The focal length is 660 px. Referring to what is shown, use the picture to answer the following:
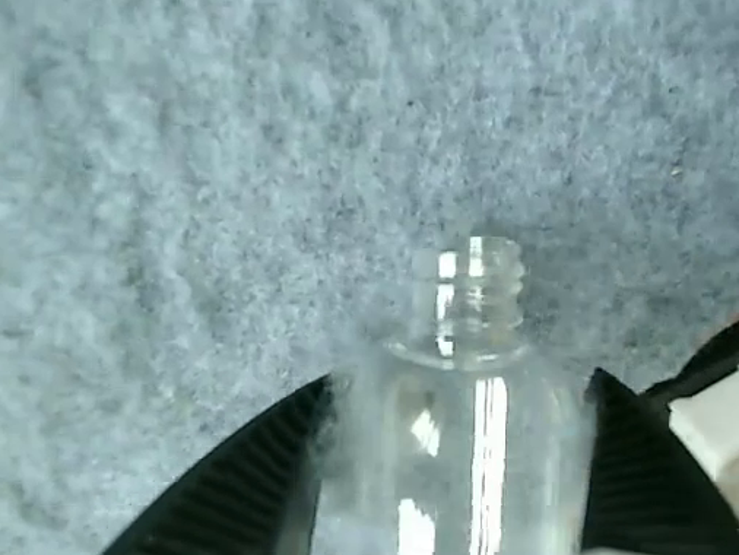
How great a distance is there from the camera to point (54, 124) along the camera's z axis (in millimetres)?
102

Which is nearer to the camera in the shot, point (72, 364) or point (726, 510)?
point (726, 510)

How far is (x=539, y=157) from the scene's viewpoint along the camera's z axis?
11.0 cm

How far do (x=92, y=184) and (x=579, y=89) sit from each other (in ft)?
0.258

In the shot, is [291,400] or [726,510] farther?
[291,400]

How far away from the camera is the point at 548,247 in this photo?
0.118 meters

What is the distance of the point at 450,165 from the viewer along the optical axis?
0.110 meters

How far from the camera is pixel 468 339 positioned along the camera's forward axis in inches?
4.61

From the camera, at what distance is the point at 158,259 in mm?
113

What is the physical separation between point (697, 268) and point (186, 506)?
98 millimetres

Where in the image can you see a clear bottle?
(472, 310)

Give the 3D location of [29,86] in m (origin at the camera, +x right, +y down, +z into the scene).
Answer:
(-0.049, -0.028, 0.099)

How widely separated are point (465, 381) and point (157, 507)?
0.179ft

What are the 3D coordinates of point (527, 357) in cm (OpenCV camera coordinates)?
(2.9, 1.5, 12.0)

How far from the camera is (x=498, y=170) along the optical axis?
0.111 meters

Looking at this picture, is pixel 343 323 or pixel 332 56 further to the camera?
pixel 343 323

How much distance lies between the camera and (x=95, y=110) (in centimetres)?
10.1

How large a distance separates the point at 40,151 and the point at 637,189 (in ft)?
0.320
